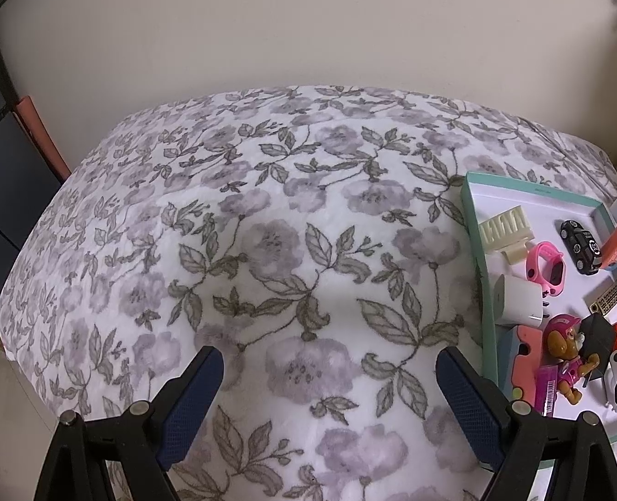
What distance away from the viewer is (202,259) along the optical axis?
11.48 inches

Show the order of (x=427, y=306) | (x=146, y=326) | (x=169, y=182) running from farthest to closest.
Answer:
(x=169, y=182), (x=146, y=326), (x=427, y=306)

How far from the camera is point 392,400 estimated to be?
0.186m

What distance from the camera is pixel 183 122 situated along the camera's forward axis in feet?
1.691

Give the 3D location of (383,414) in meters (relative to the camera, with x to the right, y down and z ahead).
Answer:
(0.055, 0.123, 0.181)

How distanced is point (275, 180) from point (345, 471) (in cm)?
31.7

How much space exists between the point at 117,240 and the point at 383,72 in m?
0.532

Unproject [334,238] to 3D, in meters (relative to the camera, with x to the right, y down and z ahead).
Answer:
(0.025, -0.012, 0.280)

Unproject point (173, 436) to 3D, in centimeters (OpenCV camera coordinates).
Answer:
(-4.2, 5.4, 6.4)

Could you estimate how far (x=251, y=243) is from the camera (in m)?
0.293

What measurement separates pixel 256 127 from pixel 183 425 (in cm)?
44.8

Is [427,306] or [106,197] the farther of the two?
[106,197]

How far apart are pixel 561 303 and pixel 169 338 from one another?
39.2cm

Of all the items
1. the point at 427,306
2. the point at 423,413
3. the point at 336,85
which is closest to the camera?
the point at 423,413

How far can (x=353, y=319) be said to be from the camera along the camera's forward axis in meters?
0.229

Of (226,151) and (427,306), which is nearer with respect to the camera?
(427,306)

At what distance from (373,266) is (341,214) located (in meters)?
0.071

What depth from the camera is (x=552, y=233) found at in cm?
23.7

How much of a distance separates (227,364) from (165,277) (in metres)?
0.130

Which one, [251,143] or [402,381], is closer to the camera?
[402,381]

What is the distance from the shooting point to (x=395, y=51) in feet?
1.334

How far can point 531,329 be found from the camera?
0.558ft

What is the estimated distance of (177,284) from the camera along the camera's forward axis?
0.913ft
